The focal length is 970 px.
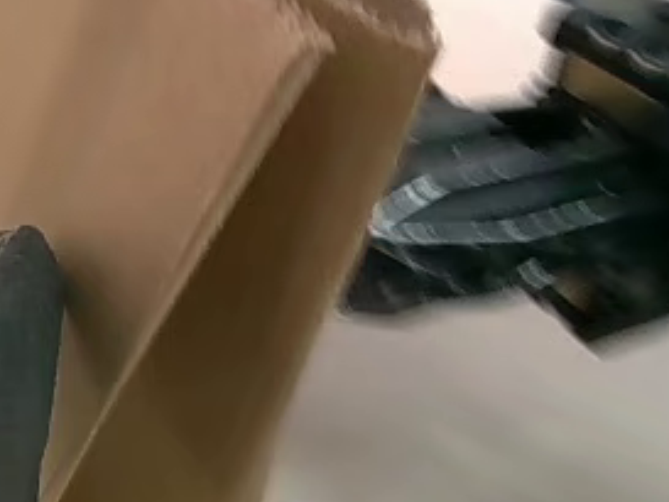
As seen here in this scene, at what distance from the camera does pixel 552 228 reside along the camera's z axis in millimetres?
163

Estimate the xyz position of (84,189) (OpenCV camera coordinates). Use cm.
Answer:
(-2.6, -0.6, 9.9)

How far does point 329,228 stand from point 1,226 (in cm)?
3.7

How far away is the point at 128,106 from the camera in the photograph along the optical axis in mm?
96

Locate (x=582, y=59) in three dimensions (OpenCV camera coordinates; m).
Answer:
(0.044, -0.034, 0.172)

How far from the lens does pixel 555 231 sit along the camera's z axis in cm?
16.3

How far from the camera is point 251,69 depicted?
8.8 cm

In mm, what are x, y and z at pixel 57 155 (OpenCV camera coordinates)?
(-29, -10, 102)

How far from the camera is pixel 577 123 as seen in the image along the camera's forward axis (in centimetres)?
17.4

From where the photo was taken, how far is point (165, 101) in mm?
93

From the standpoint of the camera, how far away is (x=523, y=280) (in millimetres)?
169

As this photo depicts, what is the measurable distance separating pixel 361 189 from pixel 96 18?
33 millimetres

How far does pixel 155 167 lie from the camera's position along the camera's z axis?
0.094 meters

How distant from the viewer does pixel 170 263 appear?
93 mm

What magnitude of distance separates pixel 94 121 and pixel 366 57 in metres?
0.029
